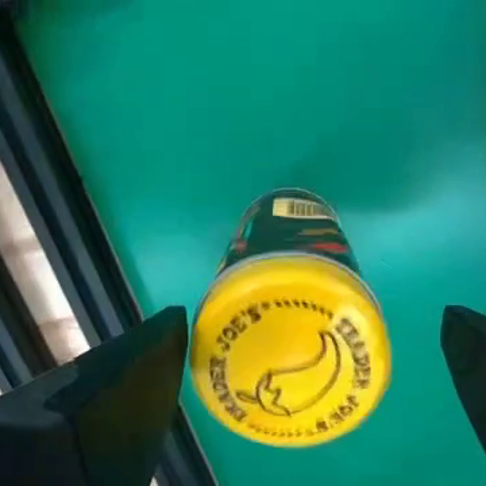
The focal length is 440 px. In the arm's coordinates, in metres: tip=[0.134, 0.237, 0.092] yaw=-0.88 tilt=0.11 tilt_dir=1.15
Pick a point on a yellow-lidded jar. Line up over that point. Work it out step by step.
Yellow-lidded jar: at (289, 354)
Where the gripper would land: (317, 323)
Error right in the image: about -0.007 m
Error up in the image: about -0.003 m
Image right, in the arm's axes = (cos(yaw), sin(yaw)) = (cos(-0.88), sin(-0.88)) = (0.637, -0.771)
Image up, in the arm's axes = (-sin(yaw), cos(yaw)) = (0.771, 0.637)
Move = error right * image right + error up * image up = -0.007 * (0.637, -0.771) + (-0.003) * (0.771, 0.637) = (-0.007, 0.003) m
Goal = tip + move = (0.134, 0.237) + (-0.007, 0.003) = (0.127, 0.240) m
Distance to move = sqrt((-0.007)^2 + 0.003^2) = 0.008 m
Lined up already (within 0.02 m)? 0.008 < 0.02, so yes
